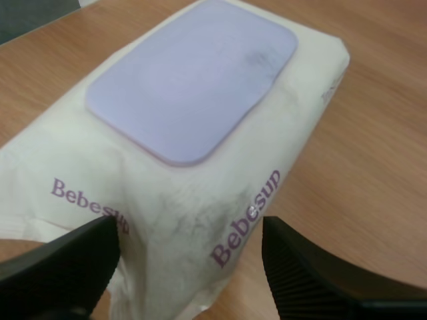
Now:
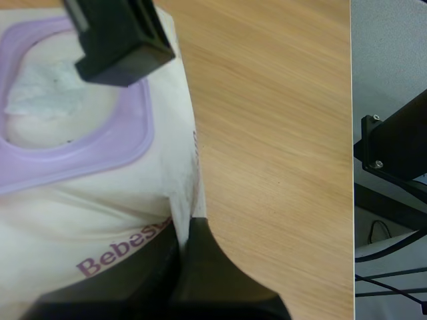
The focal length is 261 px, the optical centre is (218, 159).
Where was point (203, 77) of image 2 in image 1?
[364, 98]
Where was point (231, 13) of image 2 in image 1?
[401, 29]
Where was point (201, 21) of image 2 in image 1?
[365, 37]
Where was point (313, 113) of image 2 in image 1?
out of view
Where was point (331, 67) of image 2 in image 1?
out of view
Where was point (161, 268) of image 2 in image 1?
on the gripper
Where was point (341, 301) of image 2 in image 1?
out of view
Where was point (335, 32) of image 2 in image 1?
out of view
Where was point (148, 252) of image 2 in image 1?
on the gripper
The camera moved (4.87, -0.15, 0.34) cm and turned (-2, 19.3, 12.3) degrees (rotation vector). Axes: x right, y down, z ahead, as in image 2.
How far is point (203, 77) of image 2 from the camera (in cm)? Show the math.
Same point in image 1: (364, 98)
Lens distortion: small
Corrected for the turn = (364, 98) rotated by (2, -19.3, -12.3) degrees = (250, 77)
Shift in x = 250 - 203 = 47 px
Pixels from centre = 250 - 218 = 32 px
Depth = (focal length · move right - pixels from centre · move ahead) / shift = (261 · 4.87 - 32 · 0.34) / 47 = (1271.07 - 10.88) / 47 = 1260.19 / 47 = 26.8 cm
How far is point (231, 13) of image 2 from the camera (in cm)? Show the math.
Same point in image 1: (401, 29)
Lens distortion: small
Corrected for the turn = (401, 29) rotated by (2, -19.3, -12.3) degrees = (267, 13)
Shift in x = 267 - 231 = 36 px
Pixels from centre = 267 - 218 = 49 px
Depth = (focal length · move right - pixels from centre · move ahead) / shift = (261 · 4.87 - 49 · 0.34) / 36 = (1271.07 - 16.66) / 36 = 1254.41 / 36 = 34.8 cm
